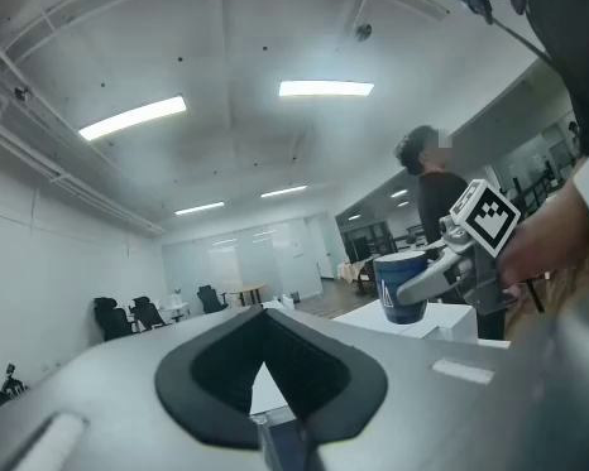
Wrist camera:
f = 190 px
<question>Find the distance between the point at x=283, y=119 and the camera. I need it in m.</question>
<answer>The depth is 3.296 meters.</answer>
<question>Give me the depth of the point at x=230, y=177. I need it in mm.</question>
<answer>I'd estimate 4838 millimeters.</answer>
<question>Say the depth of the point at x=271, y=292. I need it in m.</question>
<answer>5.437 meters, roughly.</answer>
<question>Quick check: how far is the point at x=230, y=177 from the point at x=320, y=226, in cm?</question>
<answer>They're about 327.0 centimeters apart.</answer>
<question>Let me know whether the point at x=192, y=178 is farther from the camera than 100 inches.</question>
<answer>Yep</answer>
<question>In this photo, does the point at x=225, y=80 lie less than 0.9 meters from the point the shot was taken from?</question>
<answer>Nope</answer>
